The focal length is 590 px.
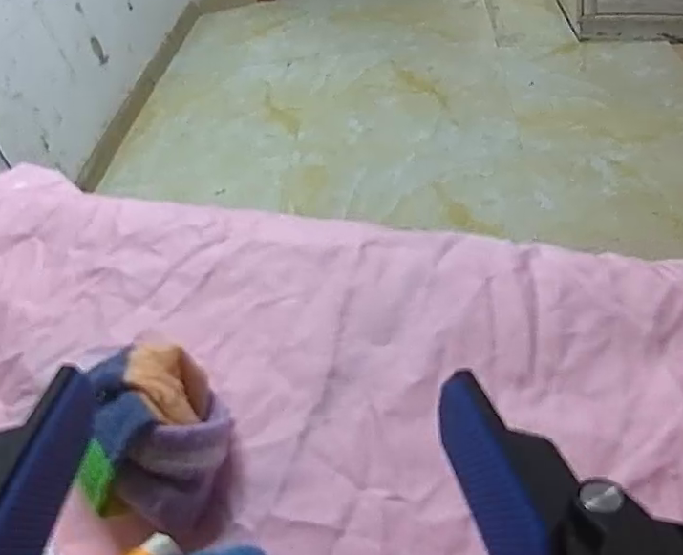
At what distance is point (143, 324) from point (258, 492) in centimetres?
9.2

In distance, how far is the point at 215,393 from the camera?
8.11 inches

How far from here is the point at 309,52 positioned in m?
1.90

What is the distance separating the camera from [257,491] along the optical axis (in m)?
0.18

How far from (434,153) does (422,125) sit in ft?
0.40

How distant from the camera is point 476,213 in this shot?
1.29 m

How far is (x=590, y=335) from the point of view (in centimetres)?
19.4

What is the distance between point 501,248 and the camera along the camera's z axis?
0.23 meters

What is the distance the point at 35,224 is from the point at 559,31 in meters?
1.86

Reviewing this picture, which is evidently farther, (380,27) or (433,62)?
(380,27)

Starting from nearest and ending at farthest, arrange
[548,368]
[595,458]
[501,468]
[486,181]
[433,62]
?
[501,468] → [595,458] → [548,368] → [486,181] → [433,62]

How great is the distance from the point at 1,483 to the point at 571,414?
164mm

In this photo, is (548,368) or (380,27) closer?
(548,368)

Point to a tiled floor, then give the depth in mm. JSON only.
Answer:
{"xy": [447, 103], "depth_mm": 1565}

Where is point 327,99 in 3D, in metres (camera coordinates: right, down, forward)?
(-0.036, -0.522, 1.683)

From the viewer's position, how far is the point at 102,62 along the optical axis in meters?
1.66

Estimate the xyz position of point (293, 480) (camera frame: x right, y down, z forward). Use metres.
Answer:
(-0.014, 0.066, 0.183)

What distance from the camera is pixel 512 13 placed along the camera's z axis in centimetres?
184.9
